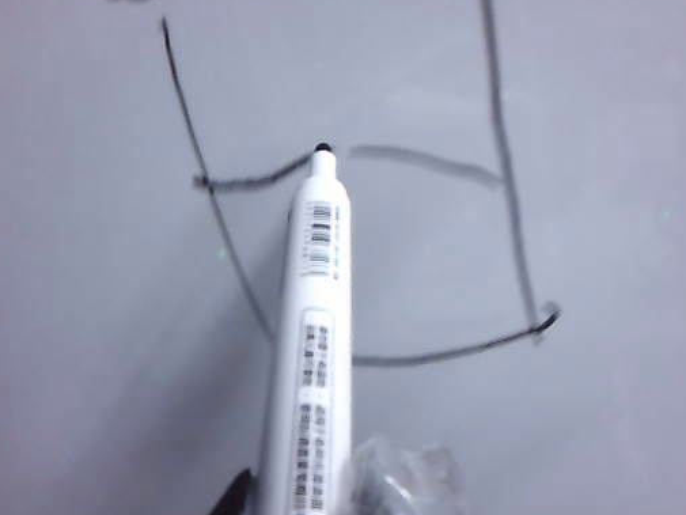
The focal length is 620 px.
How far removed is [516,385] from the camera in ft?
0.693

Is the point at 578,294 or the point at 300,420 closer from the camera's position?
the point at 300,420

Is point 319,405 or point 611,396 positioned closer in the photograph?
point 319,405

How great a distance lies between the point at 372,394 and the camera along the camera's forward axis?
225 millimetres

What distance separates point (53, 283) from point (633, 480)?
0.709ft

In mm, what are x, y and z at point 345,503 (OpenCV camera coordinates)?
(0, 37, 95)

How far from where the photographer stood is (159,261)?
214mm

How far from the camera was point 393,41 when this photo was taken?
0.555 feet

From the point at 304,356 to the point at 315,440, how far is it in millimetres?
16

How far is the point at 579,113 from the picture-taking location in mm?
167

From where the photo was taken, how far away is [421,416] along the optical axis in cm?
22.5

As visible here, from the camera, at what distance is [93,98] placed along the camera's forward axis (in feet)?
0.650

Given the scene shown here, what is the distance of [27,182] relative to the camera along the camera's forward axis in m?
0.211

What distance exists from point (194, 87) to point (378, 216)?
6.9 cm

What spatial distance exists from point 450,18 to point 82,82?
0.116 m

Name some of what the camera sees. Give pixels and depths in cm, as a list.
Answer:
- marker pen (311,366): 10.8 cm

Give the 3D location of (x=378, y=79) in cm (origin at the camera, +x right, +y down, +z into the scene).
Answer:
(1.0, -5.1, 17.5)

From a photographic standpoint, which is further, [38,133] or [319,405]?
[38,133]
